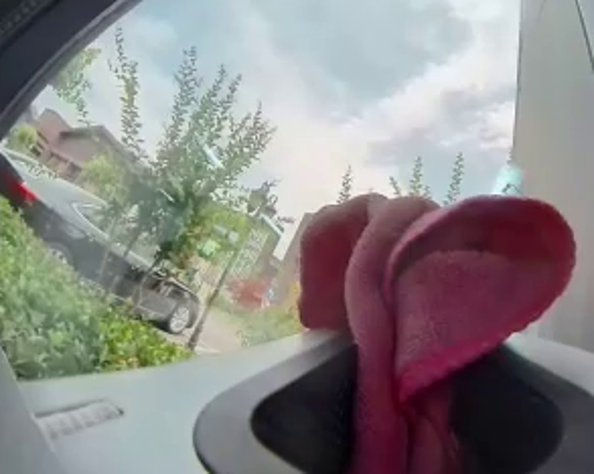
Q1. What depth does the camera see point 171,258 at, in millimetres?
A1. 3394 millimetres.

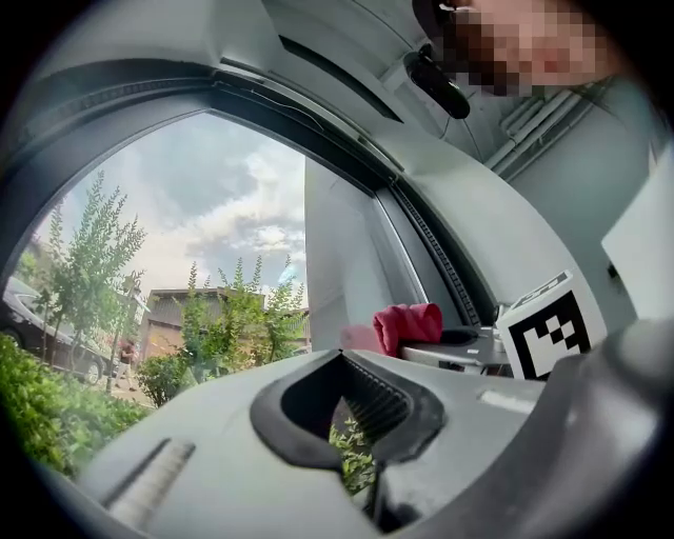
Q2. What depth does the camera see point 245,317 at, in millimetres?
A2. 1862 millimetres.

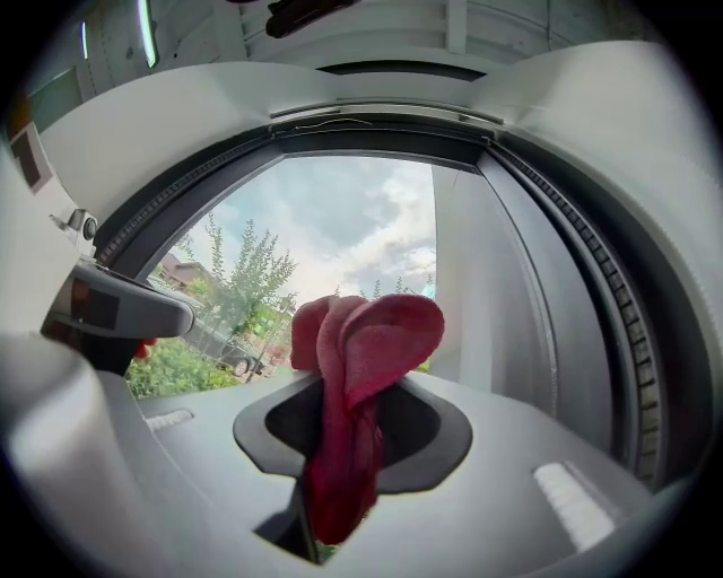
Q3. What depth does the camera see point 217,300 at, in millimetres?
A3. 2412 millimetres.

